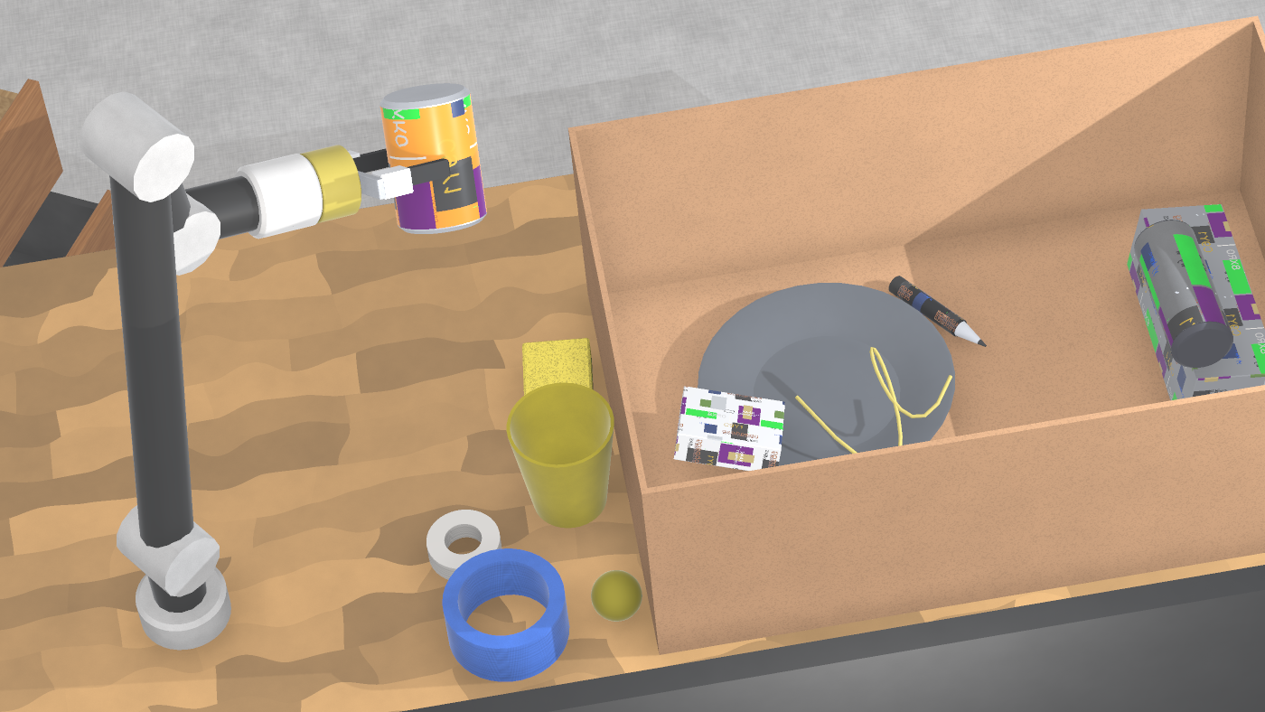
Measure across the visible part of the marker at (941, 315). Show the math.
True size ≈ 10.5 cm
Edge pixels: (891, 281), (985, 345)
Apparent size = sqrt((985 - 891)^2 + (345 - 281)^2) = 114 px
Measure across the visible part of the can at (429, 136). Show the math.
True size ≈ 12.1 cm
Edge pixels: (422, 85), (444, 231)
Apparent size = sqrt((444 - 422)^2 + (231 - 85)^2) = 148 px
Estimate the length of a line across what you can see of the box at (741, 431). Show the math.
True size ≈ 8.8 cm
Edge pixels: (678, 422), (781, 438)
Apparent size = sqrt((781 - 678)^2 + (438 - 422)^2) = 104 px
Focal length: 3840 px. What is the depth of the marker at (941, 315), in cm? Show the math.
Distance = focal length * true size / apparent size = 3840 * 10.5 / 114 = 353.7 cm
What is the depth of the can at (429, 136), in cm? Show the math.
Distance = focal length * true size / apparent size = 3840 * 12.1 / 148 = 313.9 cm
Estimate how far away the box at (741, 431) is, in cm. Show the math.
Distance = focal length * true size / apparent size = 3840 * 8.8 / 104 = 324.9 cm
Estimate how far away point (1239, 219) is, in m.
3.44
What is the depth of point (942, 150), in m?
3.36
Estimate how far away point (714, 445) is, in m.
3.24
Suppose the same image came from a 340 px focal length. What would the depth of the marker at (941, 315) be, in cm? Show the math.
Distance = focal length * true size / apparent size = 340 * 10.5 / 114 = 31.3 cm
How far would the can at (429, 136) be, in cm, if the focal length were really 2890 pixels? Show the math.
Distance = focal length * true size / apparent size = 2890 * 12.1 / 148 = 236.3 cm
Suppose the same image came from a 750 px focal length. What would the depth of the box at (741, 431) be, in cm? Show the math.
Distance = focal length * true size / apparent size = 750 * 8.8 / 104 = 63.5 cm
